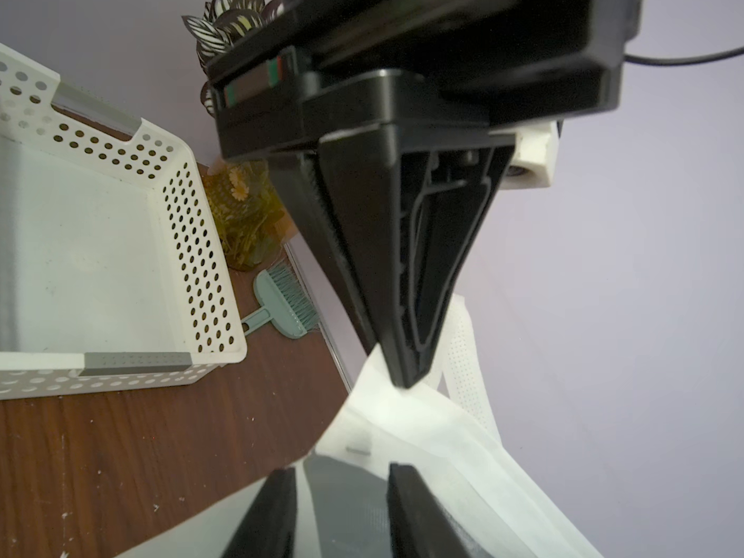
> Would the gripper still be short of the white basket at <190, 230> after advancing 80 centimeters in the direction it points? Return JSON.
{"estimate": false}
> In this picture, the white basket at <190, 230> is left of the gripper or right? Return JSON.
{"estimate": "left"}
